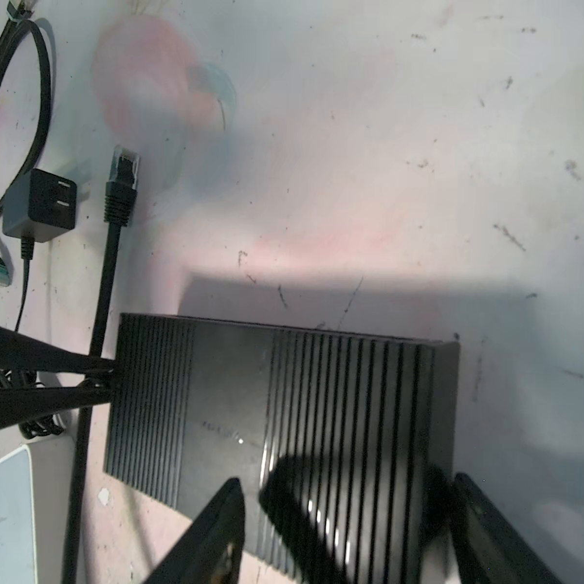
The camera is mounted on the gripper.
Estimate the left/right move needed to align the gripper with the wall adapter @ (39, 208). 0.203 meters left.
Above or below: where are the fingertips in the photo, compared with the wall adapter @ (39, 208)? Below.
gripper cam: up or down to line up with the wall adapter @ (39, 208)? Up.
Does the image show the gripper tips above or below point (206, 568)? Above.
